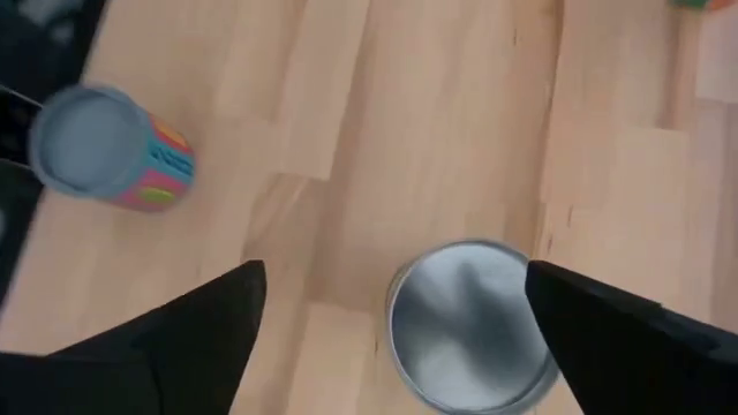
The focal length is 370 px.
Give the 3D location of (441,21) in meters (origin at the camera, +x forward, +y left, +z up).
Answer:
(0.268, -0.053, 0.136)

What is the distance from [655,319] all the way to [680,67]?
0.275 m

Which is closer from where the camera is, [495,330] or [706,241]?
[495,330]

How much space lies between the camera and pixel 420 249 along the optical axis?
0.242m

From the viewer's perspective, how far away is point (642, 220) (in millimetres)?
241

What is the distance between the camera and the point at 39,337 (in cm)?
24.6

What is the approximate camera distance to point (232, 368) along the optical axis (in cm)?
8.6

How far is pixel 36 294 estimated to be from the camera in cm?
24.9

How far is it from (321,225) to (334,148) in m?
0.053

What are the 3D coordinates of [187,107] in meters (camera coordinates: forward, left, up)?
(0.264, 0.126, 0.073)

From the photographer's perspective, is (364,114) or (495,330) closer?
(495,330)

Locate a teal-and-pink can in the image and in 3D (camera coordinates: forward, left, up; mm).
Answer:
[110, 150], at (207, 142, 34)

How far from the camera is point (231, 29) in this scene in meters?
0.272

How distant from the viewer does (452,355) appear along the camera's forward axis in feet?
0.468

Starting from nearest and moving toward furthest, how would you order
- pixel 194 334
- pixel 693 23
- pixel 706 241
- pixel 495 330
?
1. pixel 194 334
2. pixel 495 330
3. pixel 706 241
4. pixel 693 23

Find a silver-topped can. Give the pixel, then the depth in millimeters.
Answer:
(468,332), 144 millimeters

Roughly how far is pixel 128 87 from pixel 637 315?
0.316m

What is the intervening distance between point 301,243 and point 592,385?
0.618 feet

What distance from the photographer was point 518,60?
261 millimetres
